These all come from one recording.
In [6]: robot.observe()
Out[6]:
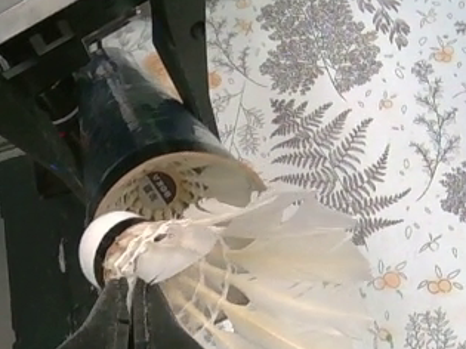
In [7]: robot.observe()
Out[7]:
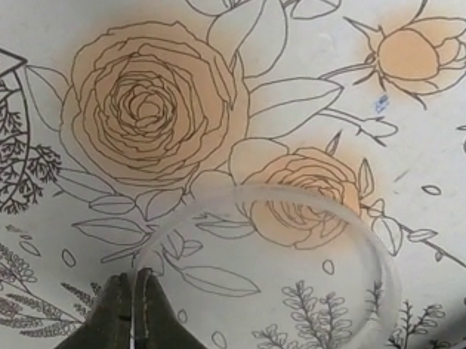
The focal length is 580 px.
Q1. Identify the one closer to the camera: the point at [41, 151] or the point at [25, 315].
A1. point at [41, 151]

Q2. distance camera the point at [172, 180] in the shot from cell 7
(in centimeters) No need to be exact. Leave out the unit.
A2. 14

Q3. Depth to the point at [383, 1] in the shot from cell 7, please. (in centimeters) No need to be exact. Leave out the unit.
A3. 12

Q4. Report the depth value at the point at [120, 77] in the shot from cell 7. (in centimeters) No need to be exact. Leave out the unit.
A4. 12

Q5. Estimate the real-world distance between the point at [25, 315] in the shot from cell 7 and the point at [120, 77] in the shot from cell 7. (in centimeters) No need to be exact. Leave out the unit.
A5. 8

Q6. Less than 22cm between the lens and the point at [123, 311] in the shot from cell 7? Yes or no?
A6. yes

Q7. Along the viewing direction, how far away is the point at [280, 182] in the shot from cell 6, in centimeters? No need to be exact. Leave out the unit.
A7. 51

